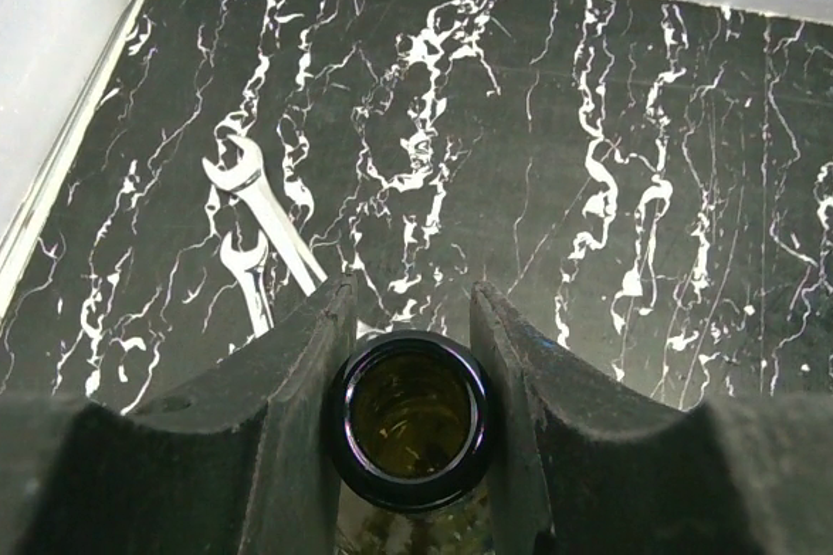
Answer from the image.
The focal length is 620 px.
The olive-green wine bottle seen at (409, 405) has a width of 3 cm.
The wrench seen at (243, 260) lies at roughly 43 cm from the camera.
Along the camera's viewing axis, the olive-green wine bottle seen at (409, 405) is 12 cm out.
